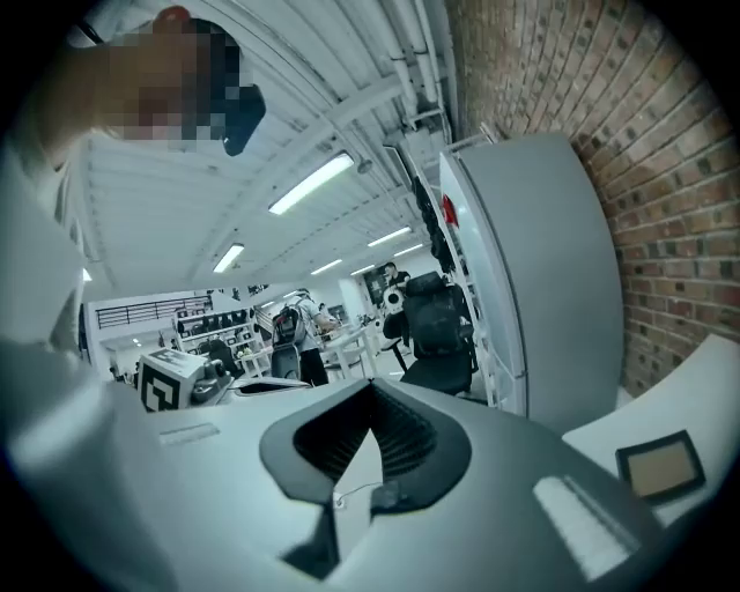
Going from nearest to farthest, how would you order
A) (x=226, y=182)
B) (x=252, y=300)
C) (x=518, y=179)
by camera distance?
(x=518, y=179) → (x=226, y=182) → (x=252, y=300)

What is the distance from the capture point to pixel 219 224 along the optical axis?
2076 millimetres

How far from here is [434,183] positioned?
3.917 feet

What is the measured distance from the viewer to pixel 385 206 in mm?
3048

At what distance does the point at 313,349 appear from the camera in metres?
1.501

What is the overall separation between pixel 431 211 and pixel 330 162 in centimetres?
110.0

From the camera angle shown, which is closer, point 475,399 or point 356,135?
point 475,399

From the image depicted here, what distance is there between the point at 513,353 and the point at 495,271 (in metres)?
0.293

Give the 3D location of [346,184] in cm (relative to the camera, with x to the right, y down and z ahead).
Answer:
(-41.6, -168.7, 238.9)

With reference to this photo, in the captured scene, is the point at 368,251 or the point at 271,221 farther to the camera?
the point at 368,251

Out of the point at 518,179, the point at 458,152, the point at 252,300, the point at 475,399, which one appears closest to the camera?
the point at 518,179

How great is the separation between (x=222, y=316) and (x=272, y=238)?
234.3 cm

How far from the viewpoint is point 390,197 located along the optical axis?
2.908m

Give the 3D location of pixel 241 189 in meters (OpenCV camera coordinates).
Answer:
(-1.669, -1.334, 1.685)

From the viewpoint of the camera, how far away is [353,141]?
5.333ft

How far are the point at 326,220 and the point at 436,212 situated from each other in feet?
8.922

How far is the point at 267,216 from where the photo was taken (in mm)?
2438

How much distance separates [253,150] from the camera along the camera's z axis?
128.2cm

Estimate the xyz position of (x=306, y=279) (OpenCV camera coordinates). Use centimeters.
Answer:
(-172.8, -40.5, 435.5)

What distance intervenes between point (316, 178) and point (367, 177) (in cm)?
107.6

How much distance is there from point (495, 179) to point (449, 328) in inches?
44.46

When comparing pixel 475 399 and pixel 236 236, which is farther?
pixel 236 236

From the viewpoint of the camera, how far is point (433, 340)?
1.409 meters
